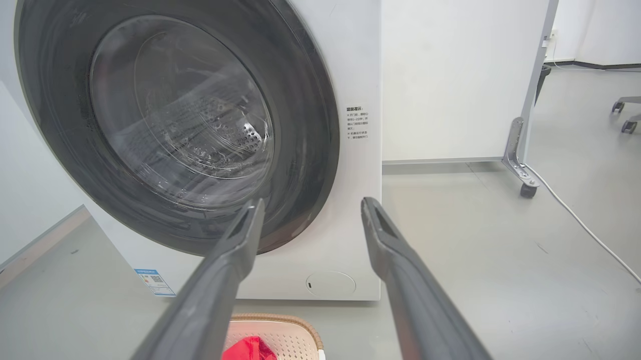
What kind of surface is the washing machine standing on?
A smooth grey floor
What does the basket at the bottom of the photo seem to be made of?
Plastic
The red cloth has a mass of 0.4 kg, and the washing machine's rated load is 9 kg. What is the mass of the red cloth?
0.4 kg
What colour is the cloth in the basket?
Red
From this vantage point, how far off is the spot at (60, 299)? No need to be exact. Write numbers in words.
Seventy-five centimetres.
